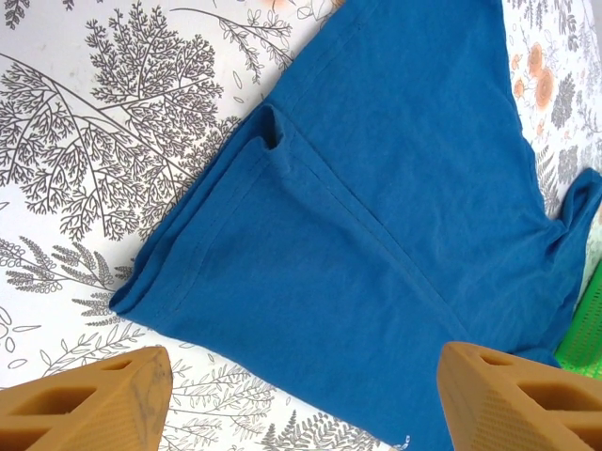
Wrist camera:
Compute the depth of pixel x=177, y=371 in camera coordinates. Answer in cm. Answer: around 20.4 cm
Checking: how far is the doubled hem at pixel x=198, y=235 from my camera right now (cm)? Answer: around 18.6 cm
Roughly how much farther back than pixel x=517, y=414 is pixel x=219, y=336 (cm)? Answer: around 14.5 cm
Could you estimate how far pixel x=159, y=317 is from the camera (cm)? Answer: around 17.6 cm
